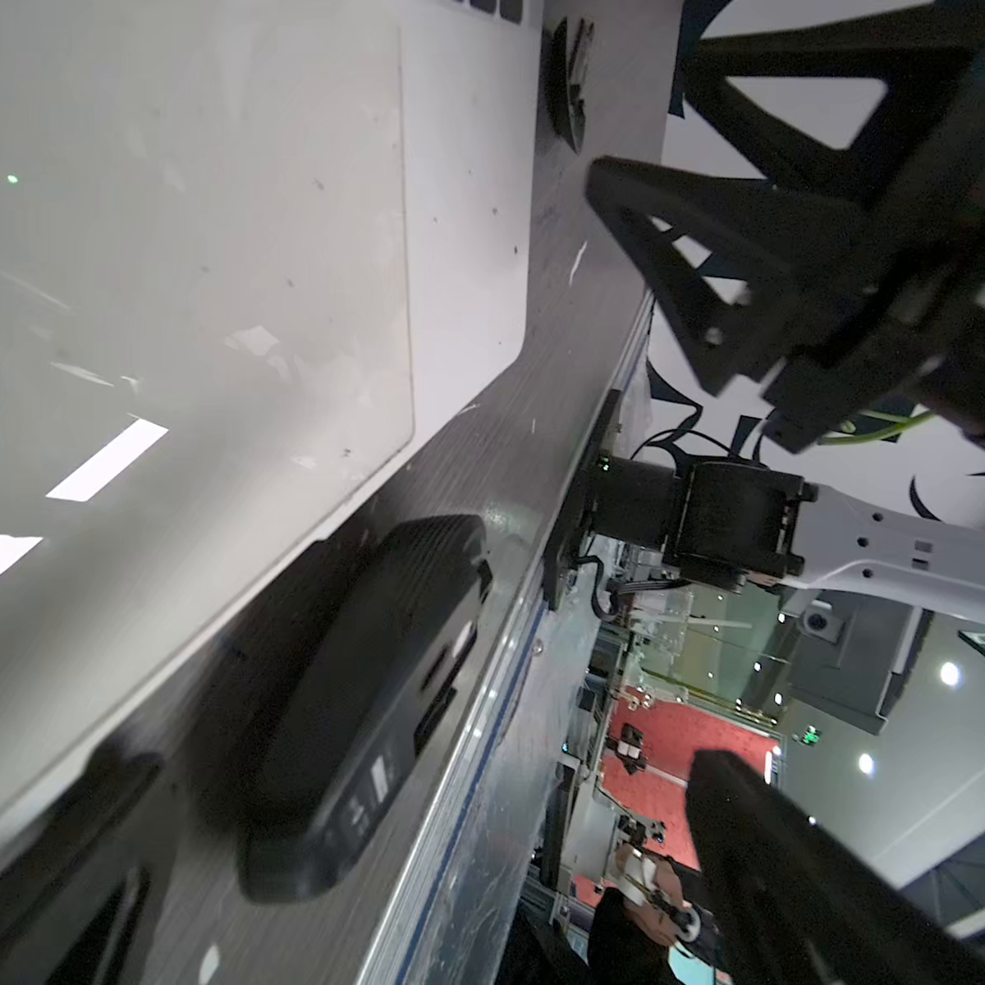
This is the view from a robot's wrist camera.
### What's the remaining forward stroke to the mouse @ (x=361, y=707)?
Approximately 21 mm.

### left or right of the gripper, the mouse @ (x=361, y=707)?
Left.

